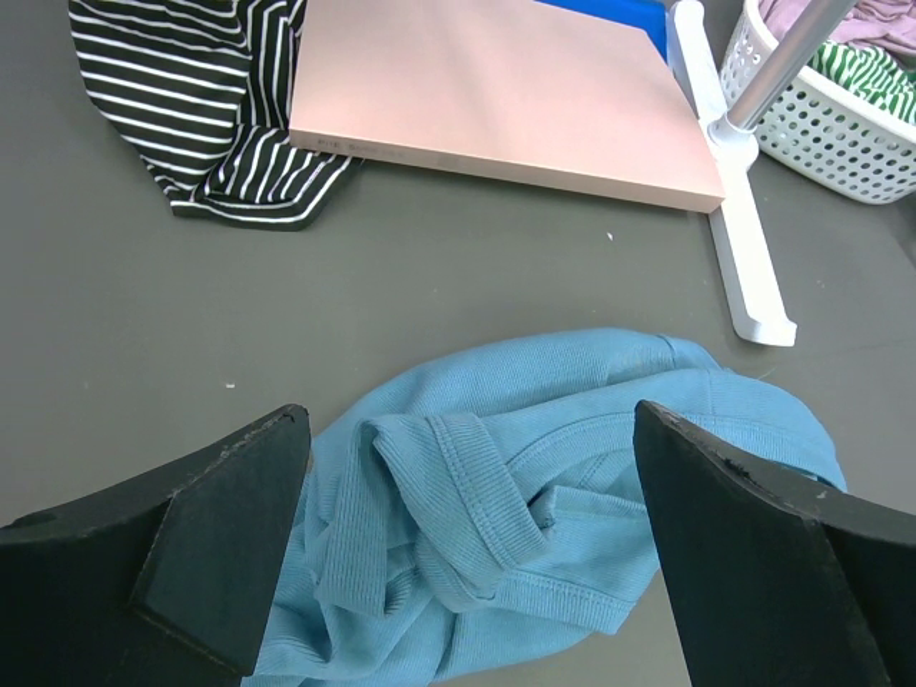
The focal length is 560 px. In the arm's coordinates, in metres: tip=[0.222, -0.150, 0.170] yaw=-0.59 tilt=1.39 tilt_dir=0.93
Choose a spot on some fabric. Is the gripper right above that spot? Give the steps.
Fabric: at (473, 536)
Going straight down, the gripper lands at: (431, 475)
Offset right in the image ≈ 0.016 m
Offset up in the image ≈ -0.018 m
Image right, in the arm's axes = (cos(yaw), sin(yaw)) = (cos(-0.59), sin(-0.59)) = (0.831, -0.556)
Image up, in the arm's axes = (-sin(yaw), cos(yaw)) = (0.556, 0.831)
Move = offset right * image right + offset up * image up = 0.016 * (0.831, -0.556) + (-0.018) * (0.556, 0.831) = (0.003, -0.024) m
Goal = tip + move = (0.222, -0.150) + (0.003, -0.024) = (0.225, -0.174) m
Length of the move = sqrt(0.003^2 + (-0.024)^2) = 0.024 m
Lined up (within 0.02 m)? 0.024 >= 0.02, so no
